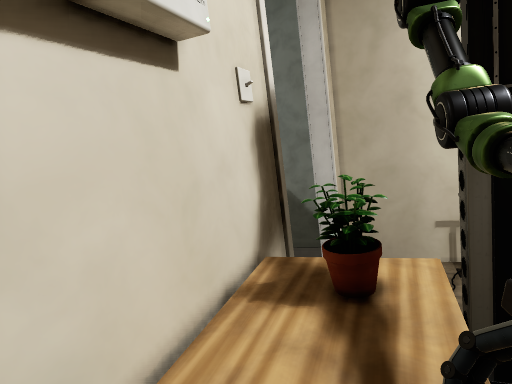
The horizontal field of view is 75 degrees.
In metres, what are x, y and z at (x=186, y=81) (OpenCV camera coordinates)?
(-0.134, -0.213, 0.646)

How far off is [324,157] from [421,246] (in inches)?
41.78

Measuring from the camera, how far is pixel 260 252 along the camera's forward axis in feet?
3.126

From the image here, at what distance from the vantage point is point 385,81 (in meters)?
2.424

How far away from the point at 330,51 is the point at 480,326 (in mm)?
2099

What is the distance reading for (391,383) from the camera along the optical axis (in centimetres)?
42.7

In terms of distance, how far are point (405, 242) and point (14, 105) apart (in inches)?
106.39

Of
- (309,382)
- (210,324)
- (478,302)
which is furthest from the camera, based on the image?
(478,302)

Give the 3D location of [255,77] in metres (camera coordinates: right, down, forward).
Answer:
(-0.002, -0.343, 1.003)

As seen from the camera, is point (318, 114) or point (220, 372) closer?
point (220, 372)

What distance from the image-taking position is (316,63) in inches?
86.82

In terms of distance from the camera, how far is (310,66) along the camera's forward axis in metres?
2.222

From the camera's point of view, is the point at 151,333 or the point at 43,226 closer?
the point at 43,226

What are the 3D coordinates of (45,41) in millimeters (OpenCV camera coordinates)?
(-238, -170, 377)

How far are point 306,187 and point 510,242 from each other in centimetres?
187.7

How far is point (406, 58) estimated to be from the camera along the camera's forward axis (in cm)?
234.9

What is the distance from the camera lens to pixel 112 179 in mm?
457

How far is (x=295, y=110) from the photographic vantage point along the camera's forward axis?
2693 millimetres

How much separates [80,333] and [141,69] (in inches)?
15.12

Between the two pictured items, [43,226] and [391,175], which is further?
[391,175]

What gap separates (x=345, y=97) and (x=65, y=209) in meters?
2.448

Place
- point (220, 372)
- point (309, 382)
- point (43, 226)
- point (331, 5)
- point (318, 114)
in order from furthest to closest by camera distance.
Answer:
point (331, 5), point (318, 114), point (220, 372), point (309, 382), point (43, 226)

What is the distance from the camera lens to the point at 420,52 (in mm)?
2313
